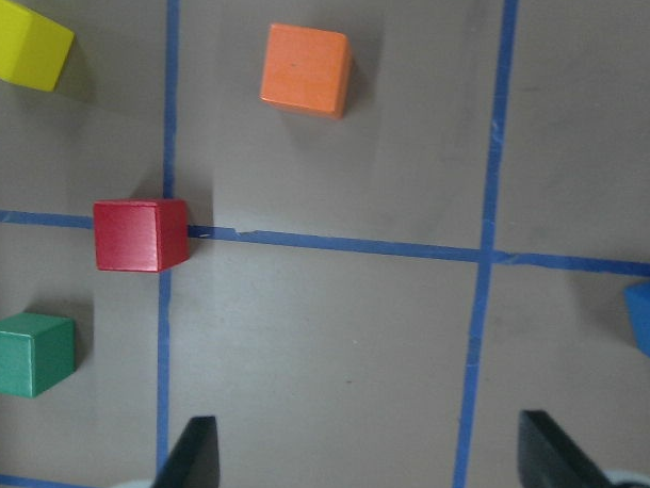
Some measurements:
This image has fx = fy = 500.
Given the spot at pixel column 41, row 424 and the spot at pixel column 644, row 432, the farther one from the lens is the spot at pixel column 41, row 424.
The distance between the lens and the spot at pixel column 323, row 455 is 38.1 cm.
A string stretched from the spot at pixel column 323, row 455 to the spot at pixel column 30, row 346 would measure 22.9 cm.
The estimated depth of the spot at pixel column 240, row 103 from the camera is 35.9 cm.
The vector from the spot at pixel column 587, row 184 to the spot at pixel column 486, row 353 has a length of 13.6 cm.
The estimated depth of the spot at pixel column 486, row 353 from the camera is 35.7 cm.
